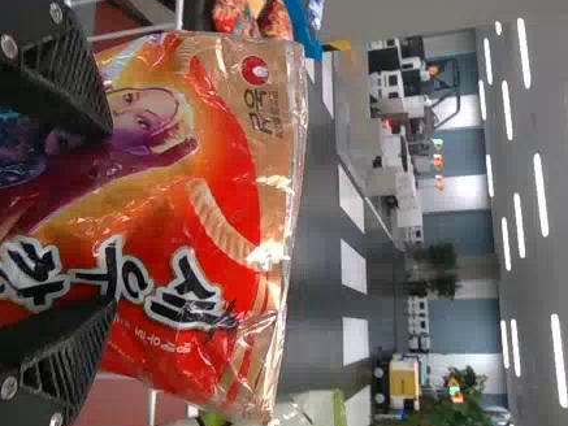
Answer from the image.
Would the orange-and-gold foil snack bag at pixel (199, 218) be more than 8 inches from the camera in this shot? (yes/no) No
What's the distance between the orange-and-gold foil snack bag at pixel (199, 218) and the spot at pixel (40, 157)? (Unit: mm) Estimated: 58 millimeters.
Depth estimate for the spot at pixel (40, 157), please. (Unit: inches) About 6.6 inches.
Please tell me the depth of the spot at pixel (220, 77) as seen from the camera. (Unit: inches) The depth is 7.1 inches.
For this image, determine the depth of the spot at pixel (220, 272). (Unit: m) Looks like 0.161 meters.
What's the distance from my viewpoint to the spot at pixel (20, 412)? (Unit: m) The camera is 0.119 meters from the spot at pixel (20, 412).
